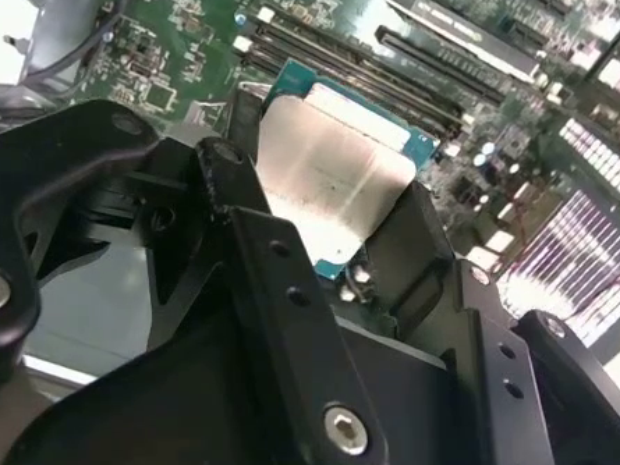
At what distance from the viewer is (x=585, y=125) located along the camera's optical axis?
0.33 meters

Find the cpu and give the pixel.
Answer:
[337,178]

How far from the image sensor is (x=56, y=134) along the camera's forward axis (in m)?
0.09

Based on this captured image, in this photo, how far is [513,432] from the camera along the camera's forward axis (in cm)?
7.9

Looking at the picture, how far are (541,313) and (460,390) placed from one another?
0.04 metres

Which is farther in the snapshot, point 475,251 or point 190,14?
point 475,251

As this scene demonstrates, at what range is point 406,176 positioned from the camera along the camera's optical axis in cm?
14.3

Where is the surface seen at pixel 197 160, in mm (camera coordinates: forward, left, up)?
(107, 22, 14)

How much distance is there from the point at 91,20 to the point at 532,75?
254 millimetres

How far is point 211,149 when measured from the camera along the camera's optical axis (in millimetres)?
108

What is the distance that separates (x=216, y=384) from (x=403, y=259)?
0.08 meters

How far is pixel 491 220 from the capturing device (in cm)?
38.7

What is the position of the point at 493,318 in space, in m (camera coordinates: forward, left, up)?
(0.108, -0.035, -0.016)

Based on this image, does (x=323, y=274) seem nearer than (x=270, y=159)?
No

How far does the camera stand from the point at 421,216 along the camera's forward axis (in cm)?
13.7

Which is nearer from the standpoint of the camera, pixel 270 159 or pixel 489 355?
pixel 489 355

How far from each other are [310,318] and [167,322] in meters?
0.03

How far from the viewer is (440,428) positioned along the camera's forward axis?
0.08 meters
